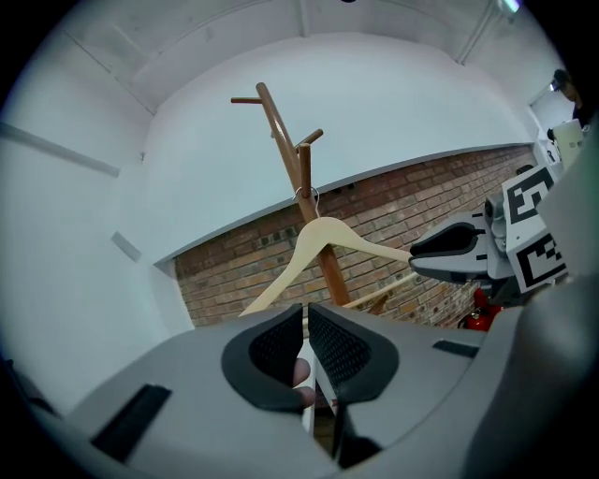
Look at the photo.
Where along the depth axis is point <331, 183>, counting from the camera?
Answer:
55.6 cm
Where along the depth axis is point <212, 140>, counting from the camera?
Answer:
61.5 cm
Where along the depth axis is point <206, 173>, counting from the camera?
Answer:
61.0 cm
